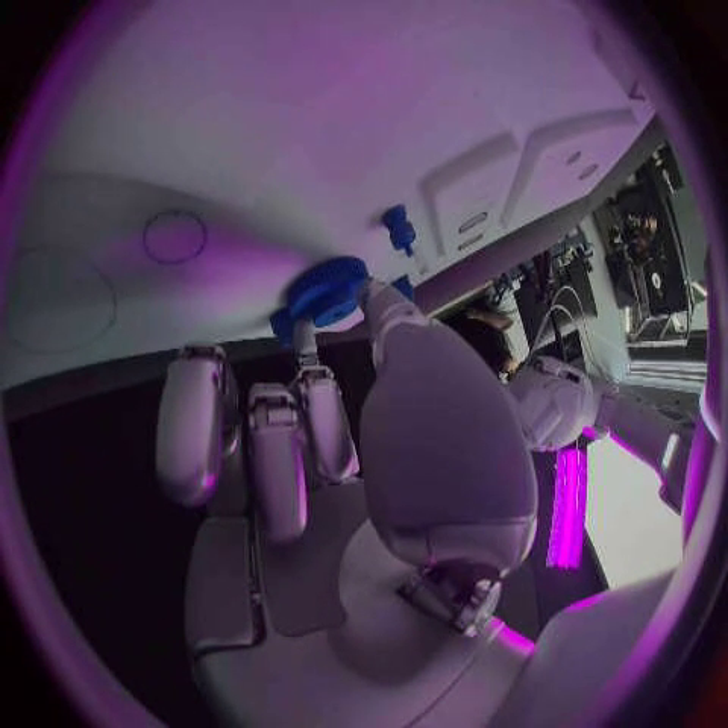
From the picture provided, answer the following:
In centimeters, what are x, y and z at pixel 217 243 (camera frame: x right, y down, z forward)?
(-5.5, -3.7, 6.3)

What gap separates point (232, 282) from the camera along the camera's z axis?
0.09 m

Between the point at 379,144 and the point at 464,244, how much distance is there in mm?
138

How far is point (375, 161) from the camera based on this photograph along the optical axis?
63mm

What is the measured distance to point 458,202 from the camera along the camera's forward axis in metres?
0.10

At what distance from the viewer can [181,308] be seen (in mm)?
80

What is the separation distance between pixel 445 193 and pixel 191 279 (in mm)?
124

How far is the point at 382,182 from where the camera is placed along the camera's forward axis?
0.07 m

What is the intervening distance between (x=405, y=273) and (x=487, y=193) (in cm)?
10.6

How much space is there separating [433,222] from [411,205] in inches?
1.03

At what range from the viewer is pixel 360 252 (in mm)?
124

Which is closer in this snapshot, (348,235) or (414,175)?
(414,175)

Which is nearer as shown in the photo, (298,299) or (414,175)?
(414,175)

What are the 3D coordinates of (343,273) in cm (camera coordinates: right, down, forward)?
(-0.9, -4.3, 11.8)

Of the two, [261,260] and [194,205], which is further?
[261,260]

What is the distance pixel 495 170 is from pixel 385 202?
62 mm

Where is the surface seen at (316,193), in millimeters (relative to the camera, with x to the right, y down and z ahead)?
(-16, -52, 67)

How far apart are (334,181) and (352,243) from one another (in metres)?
0.05

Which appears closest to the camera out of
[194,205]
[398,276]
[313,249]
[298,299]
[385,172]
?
[194,205]

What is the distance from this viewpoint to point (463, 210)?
0.10 meters

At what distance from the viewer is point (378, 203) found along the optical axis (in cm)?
8.8

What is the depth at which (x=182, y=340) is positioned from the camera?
10.6 cm

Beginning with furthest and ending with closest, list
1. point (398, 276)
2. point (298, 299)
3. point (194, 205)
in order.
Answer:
point (398, 276) → point (298, 299) → point (194, 205)
